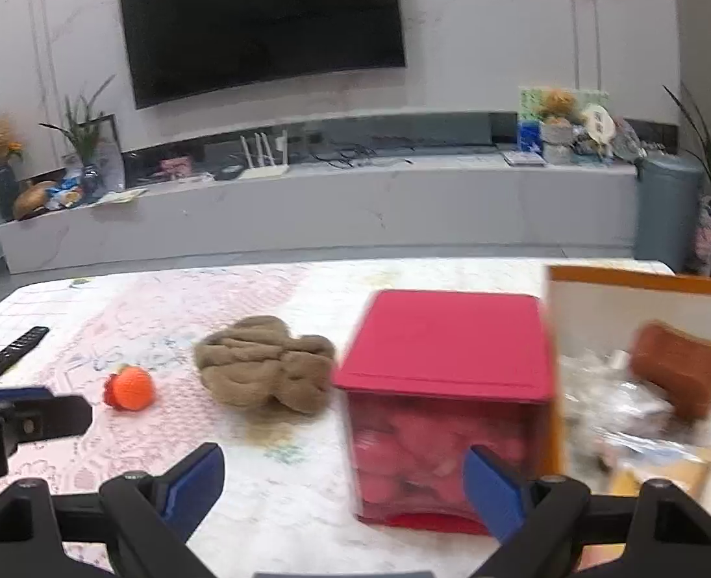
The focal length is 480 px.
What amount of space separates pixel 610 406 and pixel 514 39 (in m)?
1.761

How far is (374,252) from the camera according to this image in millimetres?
1827

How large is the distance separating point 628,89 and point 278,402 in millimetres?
1912

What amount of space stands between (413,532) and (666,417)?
0.194m

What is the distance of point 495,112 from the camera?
178.4 centimetres

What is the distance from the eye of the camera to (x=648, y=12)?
4.767 feet

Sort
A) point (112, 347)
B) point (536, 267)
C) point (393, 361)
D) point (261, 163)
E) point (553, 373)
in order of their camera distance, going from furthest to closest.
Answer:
point (261, 163) > point (536, 267) > point (112, 347) > point (393, 361) > point (553, 373)

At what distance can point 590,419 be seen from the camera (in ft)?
0.968

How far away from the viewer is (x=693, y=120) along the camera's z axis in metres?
1.593

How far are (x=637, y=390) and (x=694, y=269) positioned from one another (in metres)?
1.571

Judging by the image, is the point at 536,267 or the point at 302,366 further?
the point at 536,267

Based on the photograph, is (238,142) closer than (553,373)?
No

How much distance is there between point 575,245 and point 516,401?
1.667 meters

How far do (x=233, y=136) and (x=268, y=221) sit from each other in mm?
453

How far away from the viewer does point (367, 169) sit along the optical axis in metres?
1.763

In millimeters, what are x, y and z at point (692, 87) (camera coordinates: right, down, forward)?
(1389, -878, 1541)

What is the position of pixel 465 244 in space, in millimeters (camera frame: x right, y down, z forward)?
(407, -169, 1782)

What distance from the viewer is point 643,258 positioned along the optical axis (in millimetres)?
1535

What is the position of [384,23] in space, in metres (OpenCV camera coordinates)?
(0.107, -0.988, 1.612)

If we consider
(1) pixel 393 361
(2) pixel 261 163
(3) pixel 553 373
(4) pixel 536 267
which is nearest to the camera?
(3) pixel 553 373

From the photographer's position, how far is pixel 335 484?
32.5cm

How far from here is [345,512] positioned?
30.1 cm

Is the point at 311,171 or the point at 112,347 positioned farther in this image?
the point at 311,171
